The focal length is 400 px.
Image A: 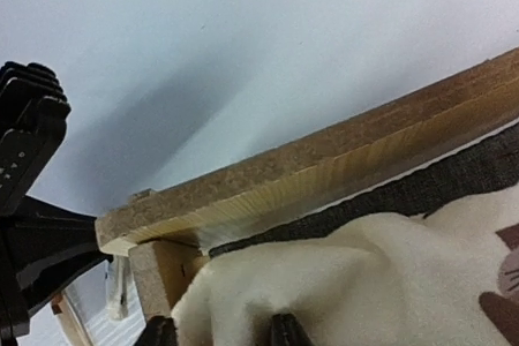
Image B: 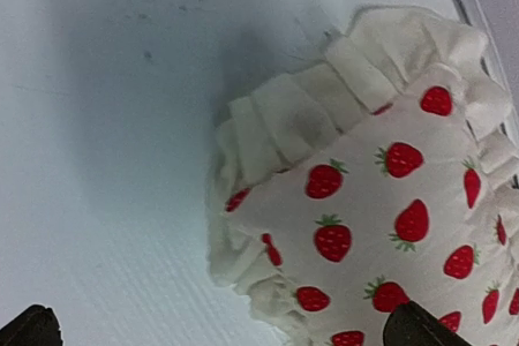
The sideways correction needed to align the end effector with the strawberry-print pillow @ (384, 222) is 2.8 in right.
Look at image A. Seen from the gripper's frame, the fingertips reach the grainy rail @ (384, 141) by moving 1.8 in right, 1.5 in up and 1.4 in forward.
